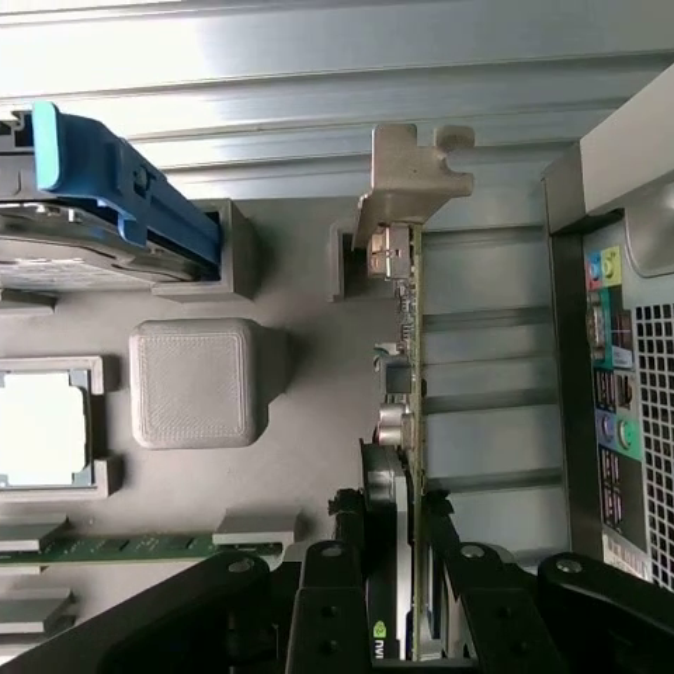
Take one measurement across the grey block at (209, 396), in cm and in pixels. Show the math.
Real size: about 2.8 cm
Endpoints: (206, 319), (211, 447)
Size in pixels = sqrt((211 - 206)^2 + (447 - 319)^2) = 128 px
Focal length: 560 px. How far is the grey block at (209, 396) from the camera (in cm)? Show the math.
Distance from the camera = focal length * real size / size in pixels = 560 * 2.8 / 128 = 12.2 cm
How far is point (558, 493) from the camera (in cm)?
26.9
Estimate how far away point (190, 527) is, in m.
0.26
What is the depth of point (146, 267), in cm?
18.0
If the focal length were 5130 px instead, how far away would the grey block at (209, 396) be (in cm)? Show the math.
Distance from the camera = focal length * real size / size in pixels = 5130 * 2.8 / 128 = 112.2 cm
